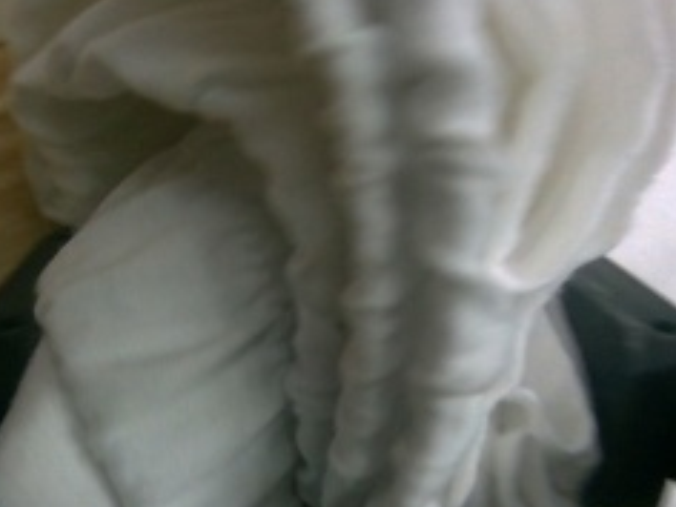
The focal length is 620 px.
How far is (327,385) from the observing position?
0.237 feet

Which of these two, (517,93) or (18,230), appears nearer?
(517,93)

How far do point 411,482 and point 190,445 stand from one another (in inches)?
0.99

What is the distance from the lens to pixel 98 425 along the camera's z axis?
0.221ft

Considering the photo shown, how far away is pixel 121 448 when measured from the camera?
0.222 feet

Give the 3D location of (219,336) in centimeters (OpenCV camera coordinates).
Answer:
(-1.4, 1.0, 7.1)

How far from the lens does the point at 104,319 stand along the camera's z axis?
69 millimetres

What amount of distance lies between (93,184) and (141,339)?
2.5cm

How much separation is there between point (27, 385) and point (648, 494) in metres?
0.074

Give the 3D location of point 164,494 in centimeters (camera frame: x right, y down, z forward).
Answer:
(-2.0, 2.7, 6.9)

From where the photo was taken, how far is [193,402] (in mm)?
71

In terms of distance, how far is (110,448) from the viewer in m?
0.067

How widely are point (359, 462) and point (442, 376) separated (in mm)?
16

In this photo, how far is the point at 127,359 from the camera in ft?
0.226

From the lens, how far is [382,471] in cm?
7.3

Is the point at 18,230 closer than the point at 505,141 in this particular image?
No
